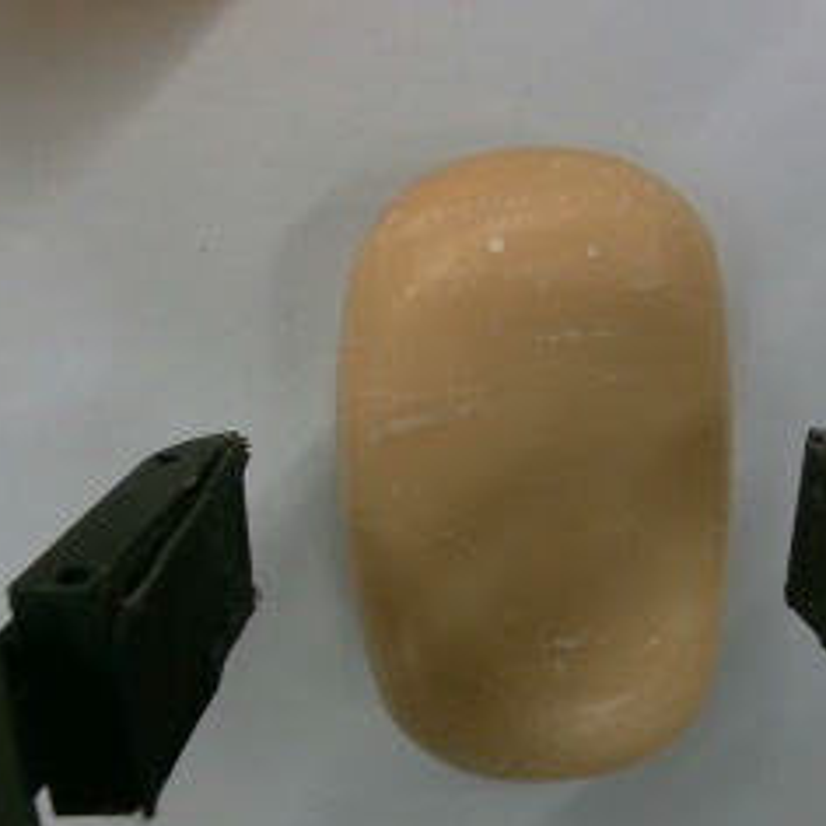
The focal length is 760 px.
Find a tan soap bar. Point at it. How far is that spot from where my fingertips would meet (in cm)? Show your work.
Where the fingertips would meet: at (527, 470), depth ≈ 11.4 cm
Tan soap bar: at (537, 372), depth ≈ 8.4 cm
Forward = object depth - fingertip depth = 8.4 - 11.4 = -3.0 cm
Right of the fingertips ≈ -0.1 cm
Down from the fingertips ≈ -1.3 cm
Straight-line distance = √(forward² + right² + down²) = √((-3.0)² + (-0.1)² + (-1.3)²) = 3.3 cm
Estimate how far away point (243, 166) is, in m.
0.118
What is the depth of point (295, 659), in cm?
13.2
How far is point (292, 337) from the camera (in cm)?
12.2
